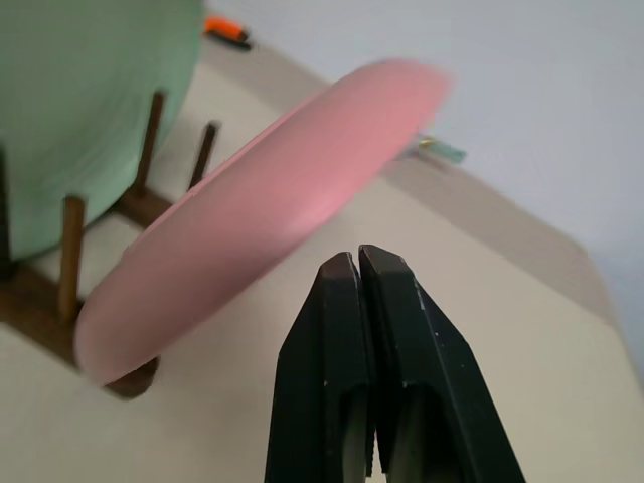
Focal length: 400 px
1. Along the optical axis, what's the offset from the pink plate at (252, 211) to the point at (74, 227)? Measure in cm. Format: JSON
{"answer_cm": 7.3}
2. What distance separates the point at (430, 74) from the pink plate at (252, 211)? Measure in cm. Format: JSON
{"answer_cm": 6.9}
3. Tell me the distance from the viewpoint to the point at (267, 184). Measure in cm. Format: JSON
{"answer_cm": 9.0}
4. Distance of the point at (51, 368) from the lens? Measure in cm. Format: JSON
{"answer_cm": 19.0}
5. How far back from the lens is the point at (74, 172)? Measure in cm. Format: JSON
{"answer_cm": 22.5}
